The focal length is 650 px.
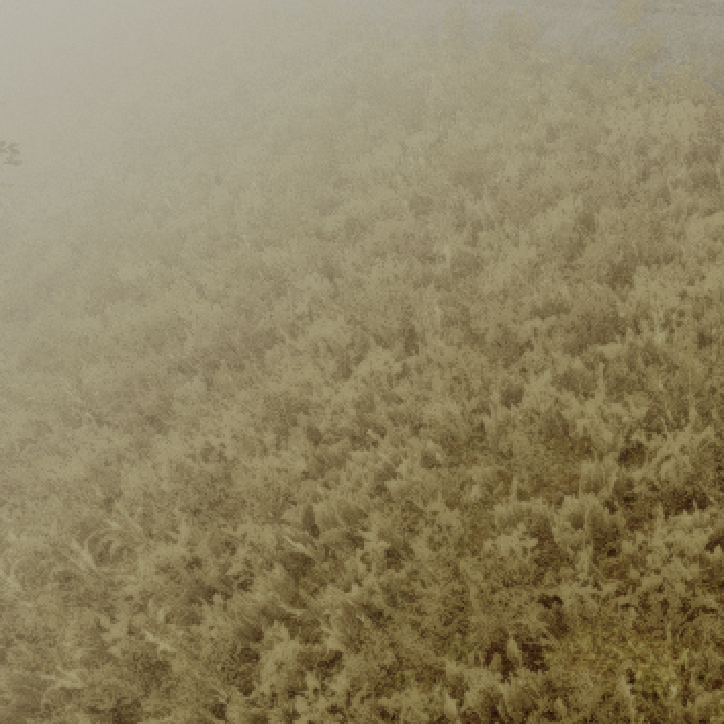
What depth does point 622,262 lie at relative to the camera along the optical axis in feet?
20.9

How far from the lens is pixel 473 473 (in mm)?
4883

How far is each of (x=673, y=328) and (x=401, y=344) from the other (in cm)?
240

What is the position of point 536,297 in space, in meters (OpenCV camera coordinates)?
(1.65, -0.58, 6.06)

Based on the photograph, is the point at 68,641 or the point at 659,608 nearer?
the point at 659,608

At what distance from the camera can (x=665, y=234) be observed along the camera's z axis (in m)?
6.20

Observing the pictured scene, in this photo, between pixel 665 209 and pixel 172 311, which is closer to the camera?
pixel 665 209

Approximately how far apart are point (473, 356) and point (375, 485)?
1.31 meters

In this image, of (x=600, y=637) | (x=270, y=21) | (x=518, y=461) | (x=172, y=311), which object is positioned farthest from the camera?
(x=270, y=21)

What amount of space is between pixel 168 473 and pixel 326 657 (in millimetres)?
2234

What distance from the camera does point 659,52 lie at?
28.6ft

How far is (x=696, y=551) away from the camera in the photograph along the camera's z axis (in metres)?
3.53

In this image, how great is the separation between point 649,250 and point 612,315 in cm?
110

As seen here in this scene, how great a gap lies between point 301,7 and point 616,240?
16314 millimetres

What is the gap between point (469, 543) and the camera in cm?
462

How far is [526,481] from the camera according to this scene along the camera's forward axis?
468cm

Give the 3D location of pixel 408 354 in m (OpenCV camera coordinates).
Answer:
(0.50, -0.04, 6.65)

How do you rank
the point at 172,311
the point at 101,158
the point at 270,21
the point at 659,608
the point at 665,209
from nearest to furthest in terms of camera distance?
the point at 659,608 < the point at 665,209 < the point at 172,311 < the point at 101,158 < the point at 270,21

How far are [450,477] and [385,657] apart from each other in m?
1.39

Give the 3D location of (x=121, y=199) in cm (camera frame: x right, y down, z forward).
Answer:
(-414, -276, 1279)

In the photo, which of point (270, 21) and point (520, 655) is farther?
point (270, 21)
